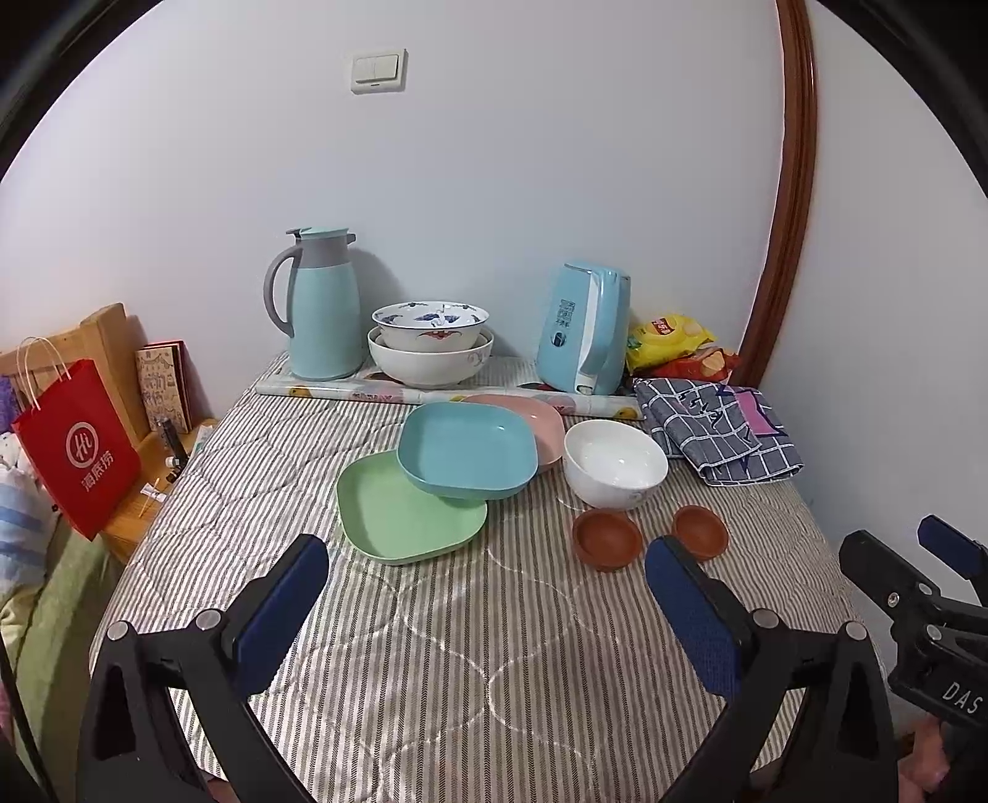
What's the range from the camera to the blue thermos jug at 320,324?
About 52.0 centimeters.
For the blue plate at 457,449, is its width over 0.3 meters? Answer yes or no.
No.
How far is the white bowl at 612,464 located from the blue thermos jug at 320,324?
About 45.7 centimeters.
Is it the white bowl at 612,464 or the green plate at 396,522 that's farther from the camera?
The white bowl.
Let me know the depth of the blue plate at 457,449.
About 41.6 centimeters.
